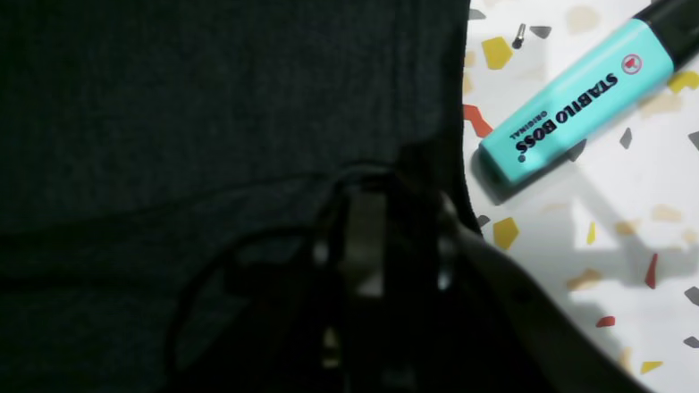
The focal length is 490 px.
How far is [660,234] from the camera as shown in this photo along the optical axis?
0.633 feet

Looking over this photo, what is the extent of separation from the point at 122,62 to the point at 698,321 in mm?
258

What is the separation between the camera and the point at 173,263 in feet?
0.662

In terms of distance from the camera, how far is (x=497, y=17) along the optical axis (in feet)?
0.648

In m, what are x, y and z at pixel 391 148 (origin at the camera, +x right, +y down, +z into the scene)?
(0.018, -0.019, 0.199)

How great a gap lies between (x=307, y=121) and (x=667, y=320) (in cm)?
17.2

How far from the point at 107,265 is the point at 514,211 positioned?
16.5 centimetres

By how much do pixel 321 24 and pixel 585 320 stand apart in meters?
0.161

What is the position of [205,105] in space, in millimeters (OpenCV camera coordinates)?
(-56, -35, 202)

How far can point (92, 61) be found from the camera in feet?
0.671

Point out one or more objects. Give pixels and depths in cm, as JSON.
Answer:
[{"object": "turquoise highlighter", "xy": [601, 83], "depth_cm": 18.0}, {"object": "T-shirt", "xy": [93, 97], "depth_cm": 20.4}]

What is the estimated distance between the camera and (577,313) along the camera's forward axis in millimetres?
194

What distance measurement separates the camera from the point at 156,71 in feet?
0.667

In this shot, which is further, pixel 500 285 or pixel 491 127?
pixel 491 127

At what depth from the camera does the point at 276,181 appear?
20.1 cm

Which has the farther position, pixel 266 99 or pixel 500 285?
pixel 266 99

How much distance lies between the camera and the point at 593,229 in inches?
7.65
